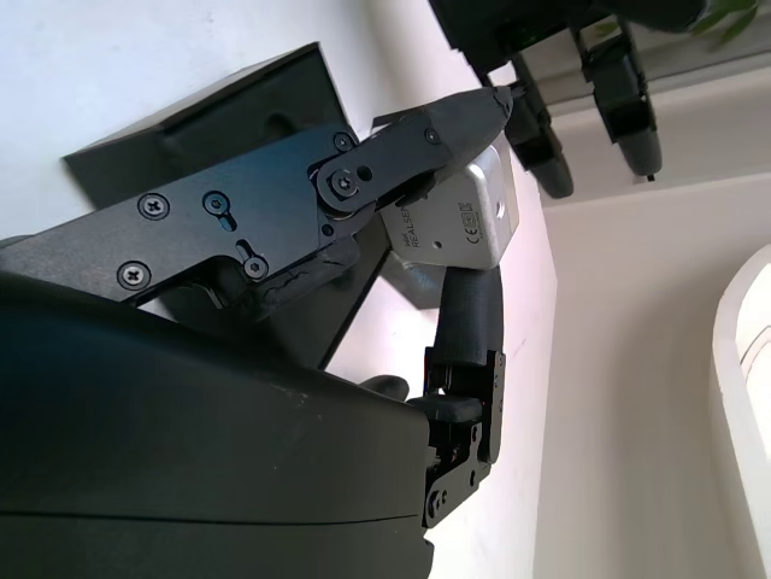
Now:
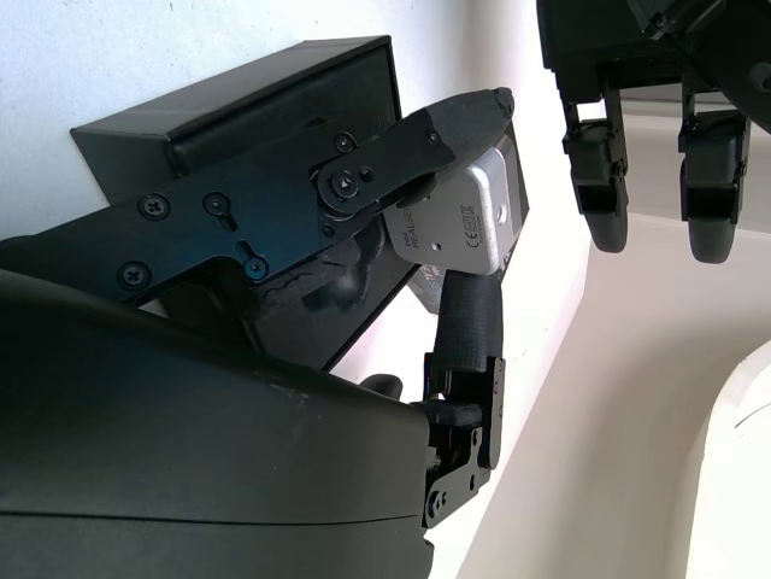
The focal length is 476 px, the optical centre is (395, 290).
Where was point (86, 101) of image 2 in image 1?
[69, 134]
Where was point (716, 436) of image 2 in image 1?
[725, 371]
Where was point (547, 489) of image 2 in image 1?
[588, 476]
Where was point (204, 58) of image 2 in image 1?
[161, 90]
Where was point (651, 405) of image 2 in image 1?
[656, 366]
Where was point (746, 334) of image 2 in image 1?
[717, 275]
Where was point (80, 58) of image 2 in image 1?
[56, 96]
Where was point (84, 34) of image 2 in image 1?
[56, 75]
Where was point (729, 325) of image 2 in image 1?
[699, 271]
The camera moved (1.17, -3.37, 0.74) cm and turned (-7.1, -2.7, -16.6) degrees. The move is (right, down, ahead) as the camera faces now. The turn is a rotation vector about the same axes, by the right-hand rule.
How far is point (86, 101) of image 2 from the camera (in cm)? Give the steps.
Match in image 1: (69, 134)
Lens distortion: small
Without the rotation = (69, 134) rotated by (7.1, 2.7, 16.6) degrees = (150, -16)
Shift in y = -16 - 101 = -117 px
Pixels from centre = -16 - 290 = -306 px
Depth = (focal length * move down - pixels from centre * move ahead) / shift = (476 * (-3.37) - (-306) * 0.74) / (-117) = (-1604.12 - (-226.44)) / (-117) = -1377.68 / (-117) = 11.8 cm
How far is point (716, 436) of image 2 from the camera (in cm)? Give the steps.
Match in image 1: (725, 371)
Lens distortion: small
Without the rotation = (725, 371) rotated by (7.1, 2.7, 16.6) degrees = (721, 408)
Shift in y = 408 - 436 = -28 px
Pixels from centre = 408 - 290 = 118 px
Depth = (focal length * move down - pixels from centre * move ahead) / shift = (476 * (-3.37) - 118 * 0.74) / (-28) = (-1604.12 - 87.32) / (-28) = -1691.44 / (-28) = 60.4 cm
